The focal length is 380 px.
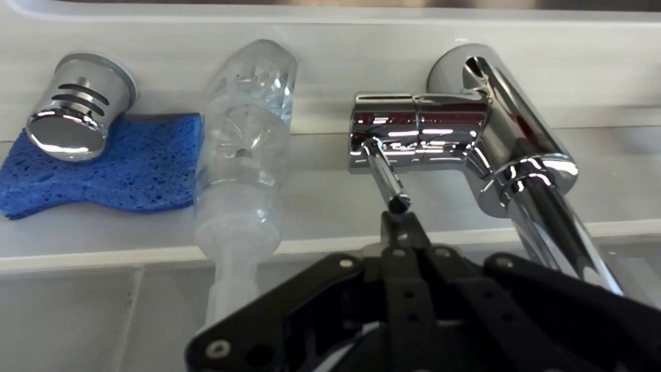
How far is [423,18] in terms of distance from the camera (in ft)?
0.807

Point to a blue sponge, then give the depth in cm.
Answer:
(124, 165), 23.4 cm

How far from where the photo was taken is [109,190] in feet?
0.727

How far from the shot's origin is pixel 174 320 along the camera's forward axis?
0.695 feet

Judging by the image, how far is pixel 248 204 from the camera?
0.180 metres

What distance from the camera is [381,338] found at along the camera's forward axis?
0.290 ft

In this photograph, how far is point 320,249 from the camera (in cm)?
23.6

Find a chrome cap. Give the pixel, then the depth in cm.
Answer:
[80,108], 20.8 cm

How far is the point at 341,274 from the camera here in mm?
113

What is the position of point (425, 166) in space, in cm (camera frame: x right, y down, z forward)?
(5.6, -1.3, 22.9)

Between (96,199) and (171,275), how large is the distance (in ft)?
0.213

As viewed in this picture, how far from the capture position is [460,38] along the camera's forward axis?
10.04 inches

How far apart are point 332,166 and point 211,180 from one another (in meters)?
0.111

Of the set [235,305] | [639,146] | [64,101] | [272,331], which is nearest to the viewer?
[272,331]

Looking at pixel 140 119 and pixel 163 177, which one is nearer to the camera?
pixel 163 177

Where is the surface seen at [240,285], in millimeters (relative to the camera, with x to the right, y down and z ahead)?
(-40, 42, 165)

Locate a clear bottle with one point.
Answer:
(242, 170)

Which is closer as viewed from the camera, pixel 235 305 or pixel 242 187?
pixel 235 305

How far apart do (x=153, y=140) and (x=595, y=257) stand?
25.6cm

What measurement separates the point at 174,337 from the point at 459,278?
167 millimetres
